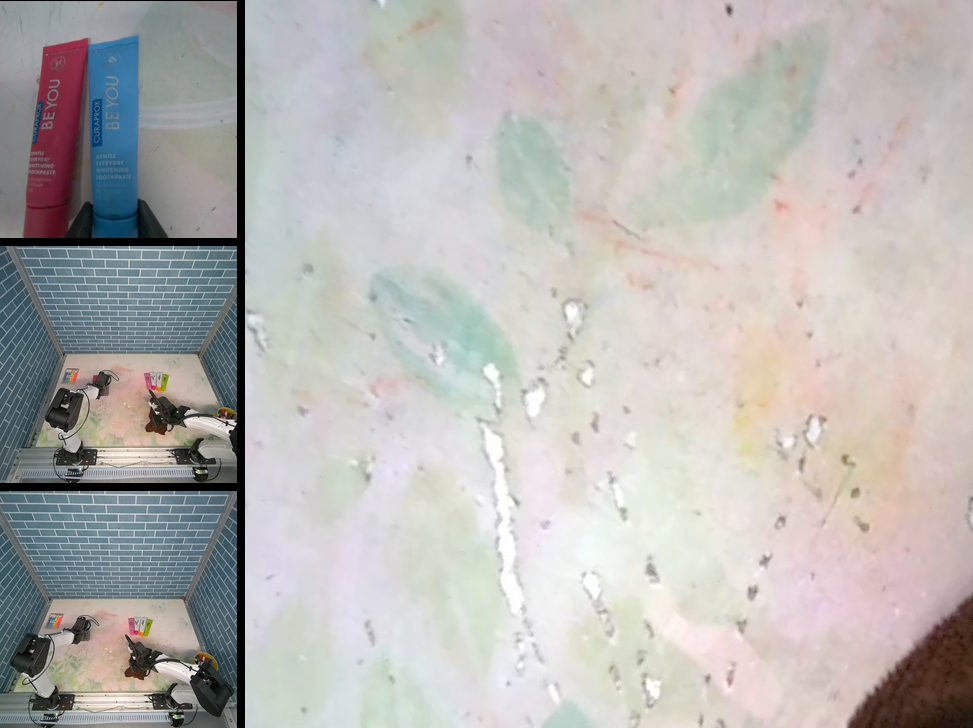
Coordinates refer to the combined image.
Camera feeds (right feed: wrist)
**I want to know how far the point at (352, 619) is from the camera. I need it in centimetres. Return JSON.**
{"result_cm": 16.4}

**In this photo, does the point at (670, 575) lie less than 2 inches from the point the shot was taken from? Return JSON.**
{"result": false}

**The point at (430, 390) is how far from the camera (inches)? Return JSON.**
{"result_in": 6.1}

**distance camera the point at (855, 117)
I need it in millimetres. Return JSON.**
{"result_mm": 108}

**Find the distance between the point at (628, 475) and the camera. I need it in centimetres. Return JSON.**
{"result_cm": 12.8}

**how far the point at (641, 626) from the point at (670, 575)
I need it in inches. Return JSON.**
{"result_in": 0.4}

